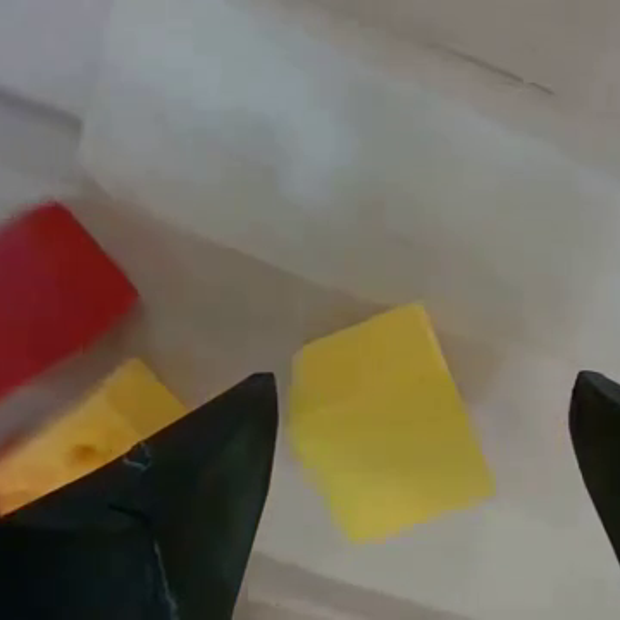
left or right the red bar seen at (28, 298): Left
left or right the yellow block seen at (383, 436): Left
